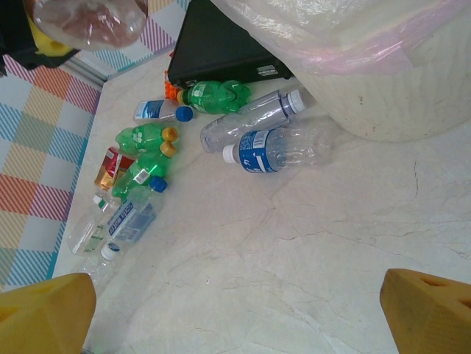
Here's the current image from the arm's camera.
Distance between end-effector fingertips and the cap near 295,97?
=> ~374 mm
